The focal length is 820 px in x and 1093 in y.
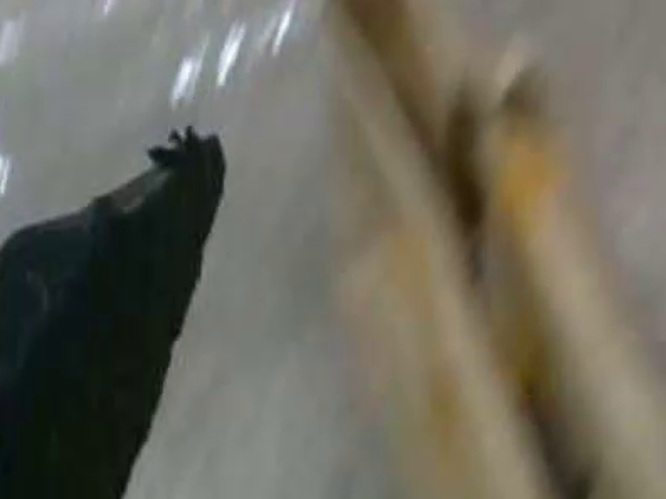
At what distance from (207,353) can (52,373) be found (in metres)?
0.13

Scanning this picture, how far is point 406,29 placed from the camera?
0.17 meters

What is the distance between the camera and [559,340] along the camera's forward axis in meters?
0.14

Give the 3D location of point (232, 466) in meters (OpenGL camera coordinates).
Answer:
(-0.021, -0.037, -0.201)

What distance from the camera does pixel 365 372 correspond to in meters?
0.20

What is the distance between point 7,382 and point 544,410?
0.299 ft

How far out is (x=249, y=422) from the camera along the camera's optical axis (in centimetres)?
20.4

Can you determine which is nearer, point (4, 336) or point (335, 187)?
point (4, 336)

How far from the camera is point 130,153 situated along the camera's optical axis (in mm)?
236

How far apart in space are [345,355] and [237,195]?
4.6 cm

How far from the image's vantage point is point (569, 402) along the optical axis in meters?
0.14

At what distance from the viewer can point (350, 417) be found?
19.8 centimetres

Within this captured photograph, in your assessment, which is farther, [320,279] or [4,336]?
[320,279]

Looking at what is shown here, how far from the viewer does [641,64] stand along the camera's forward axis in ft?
0.68

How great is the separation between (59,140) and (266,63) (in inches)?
2.29

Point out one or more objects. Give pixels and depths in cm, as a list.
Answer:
- tan strip (475, 286): 15.3 cm

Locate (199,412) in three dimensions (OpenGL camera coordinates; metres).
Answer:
(-0.030, -0.029, -0.207)
